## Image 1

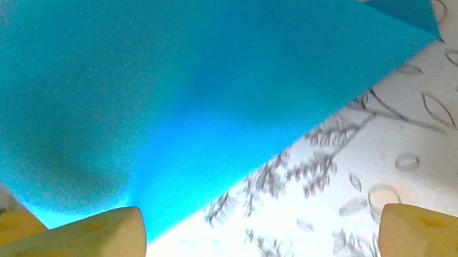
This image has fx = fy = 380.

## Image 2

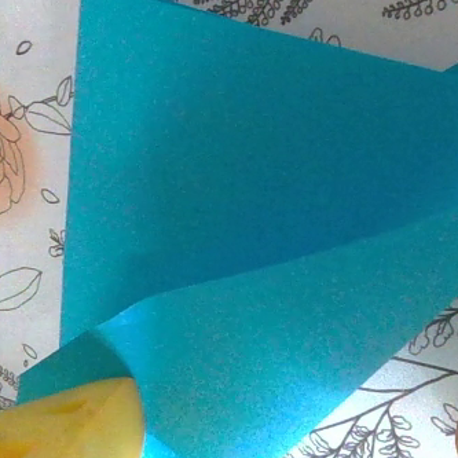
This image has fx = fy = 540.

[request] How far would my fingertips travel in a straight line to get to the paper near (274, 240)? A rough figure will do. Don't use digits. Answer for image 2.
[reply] One inch
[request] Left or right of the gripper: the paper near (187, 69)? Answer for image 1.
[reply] Left
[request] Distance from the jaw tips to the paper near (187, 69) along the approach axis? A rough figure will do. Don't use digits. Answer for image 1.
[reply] Two inches
